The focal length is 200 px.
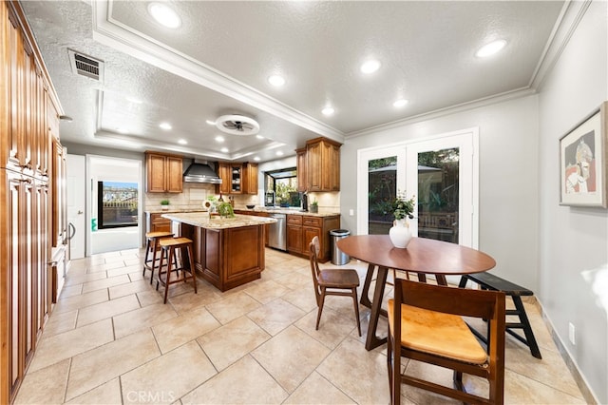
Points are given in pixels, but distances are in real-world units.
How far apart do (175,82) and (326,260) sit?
3.63 meters

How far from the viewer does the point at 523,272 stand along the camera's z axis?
8.19 feet

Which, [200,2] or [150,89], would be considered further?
[150,89]

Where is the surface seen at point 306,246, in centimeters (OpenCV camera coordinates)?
(5, 91, 423)

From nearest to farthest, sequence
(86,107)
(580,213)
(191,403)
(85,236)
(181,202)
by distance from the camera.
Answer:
(191,403) < (580,213) < (86,107) < (85,236) < (181,202)

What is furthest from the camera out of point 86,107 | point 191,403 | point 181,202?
point 181,202

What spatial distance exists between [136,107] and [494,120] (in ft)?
16.1

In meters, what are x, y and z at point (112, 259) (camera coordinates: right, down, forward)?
(-3.84, 1.13, 4.09)

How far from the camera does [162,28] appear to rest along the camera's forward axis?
1.65 metres

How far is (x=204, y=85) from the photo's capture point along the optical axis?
2.23 m

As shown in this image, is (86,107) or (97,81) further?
(86,107)

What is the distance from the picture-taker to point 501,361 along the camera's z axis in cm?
92

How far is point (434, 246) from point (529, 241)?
4.90 ft

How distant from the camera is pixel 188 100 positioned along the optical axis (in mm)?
2611

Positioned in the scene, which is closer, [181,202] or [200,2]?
[200,2]

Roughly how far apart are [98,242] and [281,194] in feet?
18.3

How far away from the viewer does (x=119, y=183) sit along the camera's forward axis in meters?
8.69

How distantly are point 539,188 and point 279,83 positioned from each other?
325 cm

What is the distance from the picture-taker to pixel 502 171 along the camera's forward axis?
104 inches

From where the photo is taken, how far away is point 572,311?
1527mm

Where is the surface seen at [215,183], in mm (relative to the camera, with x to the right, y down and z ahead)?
(-2775, -579, 6383)

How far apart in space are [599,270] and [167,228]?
248 inches

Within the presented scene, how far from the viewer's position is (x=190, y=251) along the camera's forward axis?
2674mm
